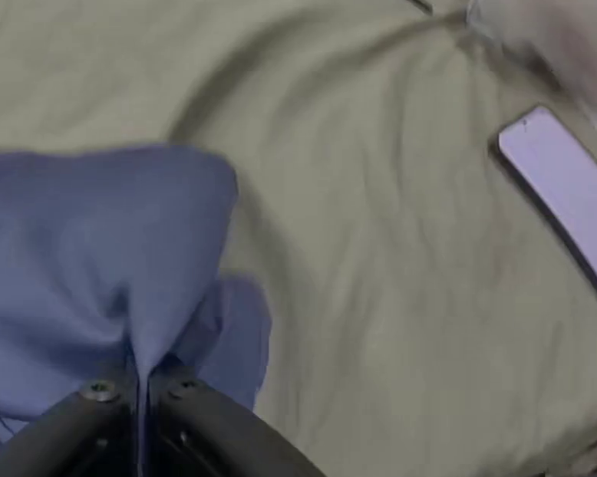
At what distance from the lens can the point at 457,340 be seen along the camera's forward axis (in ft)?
0.73

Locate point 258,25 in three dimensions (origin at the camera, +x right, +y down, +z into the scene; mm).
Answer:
(-24, -164, 313)

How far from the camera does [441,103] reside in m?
0.30

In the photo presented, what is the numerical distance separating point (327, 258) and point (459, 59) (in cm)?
21.6

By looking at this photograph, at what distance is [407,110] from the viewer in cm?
29.1

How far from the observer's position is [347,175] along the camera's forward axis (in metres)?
0.26

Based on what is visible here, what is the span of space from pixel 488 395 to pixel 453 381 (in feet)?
0.07

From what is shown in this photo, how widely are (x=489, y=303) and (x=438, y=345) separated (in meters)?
0.04

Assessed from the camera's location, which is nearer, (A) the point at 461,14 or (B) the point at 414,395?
(B) the point at 414,395

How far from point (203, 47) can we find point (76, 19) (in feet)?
0.40

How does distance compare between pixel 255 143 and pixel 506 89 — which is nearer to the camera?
pixel 255 143

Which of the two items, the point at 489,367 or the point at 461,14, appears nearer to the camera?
the point at 489,367

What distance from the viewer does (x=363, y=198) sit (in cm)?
25.1

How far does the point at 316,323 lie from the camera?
215 millimetres

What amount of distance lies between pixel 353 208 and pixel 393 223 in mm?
24

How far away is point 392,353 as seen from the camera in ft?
0.71

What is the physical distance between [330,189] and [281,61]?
0.11m

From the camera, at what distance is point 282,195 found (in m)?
0.24

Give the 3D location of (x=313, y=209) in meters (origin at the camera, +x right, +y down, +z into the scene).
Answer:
(0.008, -0.015, 0.242)

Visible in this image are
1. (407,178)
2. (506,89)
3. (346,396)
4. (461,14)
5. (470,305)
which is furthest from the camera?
(461,14)

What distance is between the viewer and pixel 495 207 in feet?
0.87

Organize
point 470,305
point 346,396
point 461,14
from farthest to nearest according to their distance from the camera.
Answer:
1. point 461,14
2. point 470,305
3. point 346,396

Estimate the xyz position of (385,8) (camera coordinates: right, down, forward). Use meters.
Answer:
(0.088, -0.193, 0.350)
